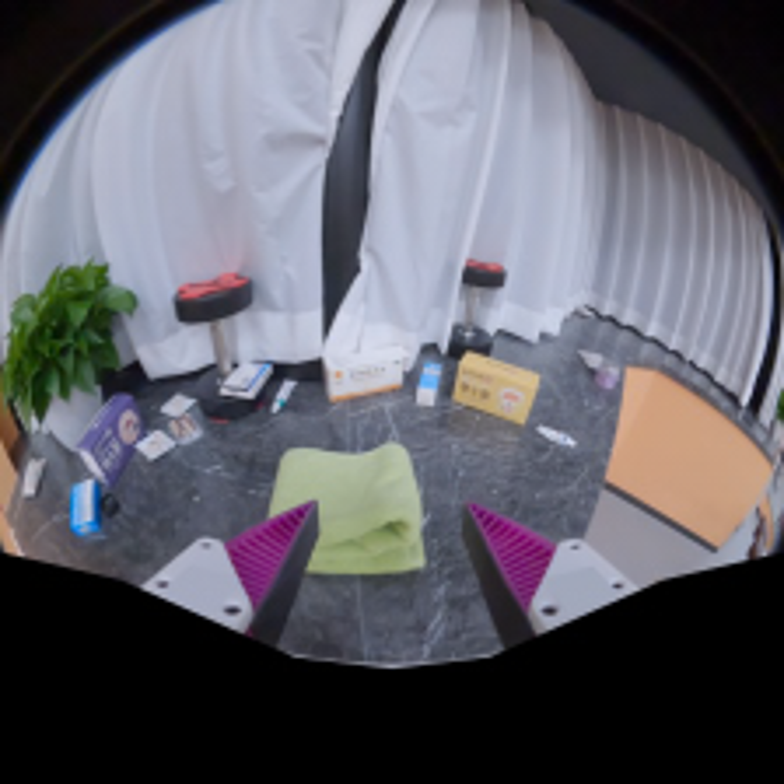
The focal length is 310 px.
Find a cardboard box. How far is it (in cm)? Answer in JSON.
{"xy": [498, 386], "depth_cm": 60.2}
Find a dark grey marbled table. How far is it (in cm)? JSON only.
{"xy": [526, 463], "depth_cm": 51.8}
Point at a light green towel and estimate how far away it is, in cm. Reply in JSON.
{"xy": [351, 505], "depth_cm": 36.8}
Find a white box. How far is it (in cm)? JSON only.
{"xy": [369, 372], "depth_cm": 64.2}
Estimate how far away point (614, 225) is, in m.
1.194
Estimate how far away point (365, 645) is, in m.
0.255
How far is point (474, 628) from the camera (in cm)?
27.6
